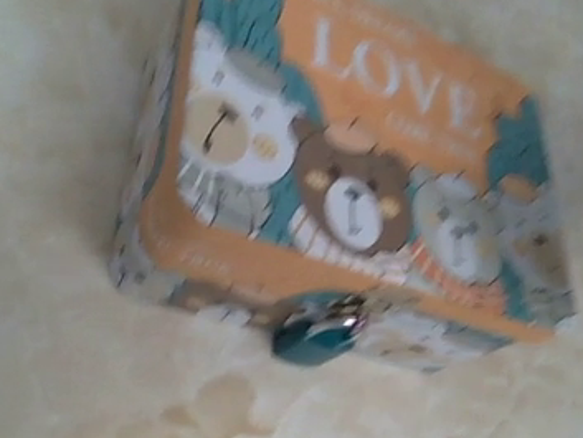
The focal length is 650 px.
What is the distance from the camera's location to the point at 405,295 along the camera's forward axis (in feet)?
0.742

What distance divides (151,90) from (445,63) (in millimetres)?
127

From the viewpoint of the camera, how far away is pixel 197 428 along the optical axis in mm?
236

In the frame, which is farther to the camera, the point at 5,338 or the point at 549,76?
the point at 549,76

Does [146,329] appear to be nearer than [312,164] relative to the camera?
No

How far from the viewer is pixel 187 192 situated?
0.190 metres

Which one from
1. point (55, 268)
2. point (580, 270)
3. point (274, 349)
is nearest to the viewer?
point (55, 268)

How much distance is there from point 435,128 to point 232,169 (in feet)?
0.335

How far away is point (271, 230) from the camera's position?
20.0 cm

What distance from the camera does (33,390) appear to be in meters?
0.211

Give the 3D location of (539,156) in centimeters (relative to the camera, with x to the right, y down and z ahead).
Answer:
(11.0, -2.8, 30.0)

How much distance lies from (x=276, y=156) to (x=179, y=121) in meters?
0.034

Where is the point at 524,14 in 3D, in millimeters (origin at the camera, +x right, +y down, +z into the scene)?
(178, -156, 519)

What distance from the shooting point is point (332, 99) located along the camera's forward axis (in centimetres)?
24.2

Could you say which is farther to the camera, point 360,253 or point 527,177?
point 527,177

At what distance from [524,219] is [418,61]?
7.9cm

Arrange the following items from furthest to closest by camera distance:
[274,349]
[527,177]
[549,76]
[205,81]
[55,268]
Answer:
[549,76] → [527,177] → [274,349] → [55,268] → [205,81]

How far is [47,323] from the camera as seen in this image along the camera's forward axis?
224 millimetres

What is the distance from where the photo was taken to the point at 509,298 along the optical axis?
247 mm

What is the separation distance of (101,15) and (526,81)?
0.309 metres

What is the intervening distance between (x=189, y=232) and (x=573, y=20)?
481 millimetres

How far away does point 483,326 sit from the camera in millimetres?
246

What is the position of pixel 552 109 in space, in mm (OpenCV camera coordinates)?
(185, -77, 479)
